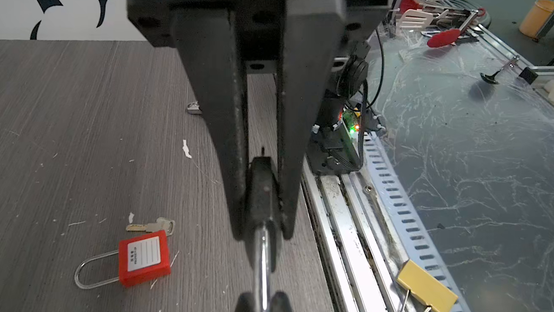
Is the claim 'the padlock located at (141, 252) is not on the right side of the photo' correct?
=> Yes
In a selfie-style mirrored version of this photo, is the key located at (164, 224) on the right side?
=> Yes
